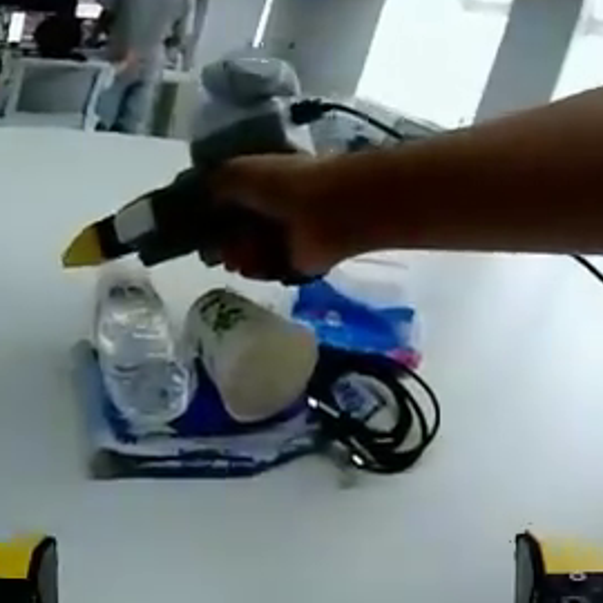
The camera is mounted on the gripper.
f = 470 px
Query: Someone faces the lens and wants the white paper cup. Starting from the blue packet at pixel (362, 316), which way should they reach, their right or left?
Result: Right.
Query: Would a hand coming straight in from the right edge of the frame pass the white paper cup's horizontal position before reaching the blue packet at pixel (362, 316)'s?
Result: No.
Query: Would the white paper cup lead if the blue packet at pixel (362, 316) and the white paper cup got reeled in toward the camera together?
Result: Yes.
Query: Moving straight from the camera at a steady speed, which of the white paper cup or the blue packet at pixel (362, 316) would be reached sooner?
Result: The white paper cup.
